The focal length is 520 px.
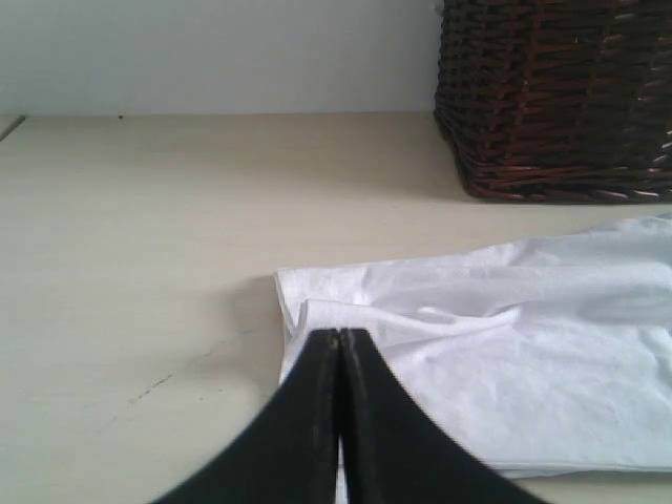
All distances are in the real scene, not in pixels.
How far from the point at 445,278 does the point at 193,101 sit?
0.430 meters

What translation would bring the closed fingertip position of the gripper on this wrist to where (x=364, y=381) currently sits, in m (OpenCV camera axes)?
(0.004, -0.005, -0.030)

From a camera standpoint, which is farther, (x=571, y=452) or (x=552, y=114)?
(x=552, y=114)

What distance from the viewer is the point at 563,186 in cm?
49.0

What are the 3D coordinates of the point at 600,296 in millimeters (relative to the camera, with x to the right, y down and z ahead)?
(189, 48, 370)

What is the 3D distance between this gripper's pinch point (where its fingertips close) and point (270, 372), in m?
0.227

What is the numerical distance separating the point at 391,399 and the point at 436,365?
10.38 inches

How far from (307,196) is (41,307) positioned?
24.6 cm

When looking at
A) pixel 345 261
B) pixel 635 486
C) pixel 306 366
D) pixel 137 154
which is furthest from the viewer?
pixel 137 154

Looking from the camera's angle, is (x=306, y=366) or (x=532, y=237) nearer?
(x=306, y=366)

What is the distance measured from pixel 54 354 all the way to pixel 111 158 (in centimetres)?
29.2

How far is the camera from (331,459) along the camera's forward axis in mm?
71

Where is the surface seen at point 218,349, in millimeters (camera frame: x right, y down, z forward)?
(-78, 81, 351)

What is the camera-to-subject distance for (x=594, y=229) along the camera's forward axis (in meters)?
0.460

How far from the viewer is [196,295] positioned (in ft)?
1.297

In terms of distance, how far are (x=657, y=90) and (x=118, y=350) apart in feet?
1.494

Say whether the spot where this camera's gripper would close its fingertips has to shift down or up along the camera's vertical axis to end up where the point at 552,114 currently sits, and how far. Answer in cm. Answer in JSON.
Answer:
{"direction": "up", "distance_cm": 12.9}

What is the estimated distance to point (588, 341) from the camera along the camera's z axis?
0.344 m

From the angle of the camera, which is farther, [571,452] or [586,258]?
[586,258]

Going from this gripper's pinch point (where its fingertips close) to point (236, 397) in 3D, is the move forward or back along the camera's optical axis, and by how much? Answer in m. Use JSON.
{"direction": "forward", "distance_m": 0.199}

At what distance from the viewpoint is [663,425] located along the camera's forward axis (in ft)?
0.968

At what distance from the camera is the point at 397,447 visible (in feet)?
0.232

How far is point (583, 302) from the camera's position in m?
0.366

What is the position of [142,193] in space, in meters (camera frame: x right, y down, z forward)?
(-0.192, -0.035, 0.521)

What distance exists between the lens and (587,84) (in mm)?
424

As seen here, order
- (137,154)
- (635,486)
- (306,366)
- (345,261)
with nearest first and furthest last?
1. (306,366)
2. (635,486)
3. (345,261)
4. (137,154)

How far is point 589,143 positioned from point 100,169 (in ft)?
1.602
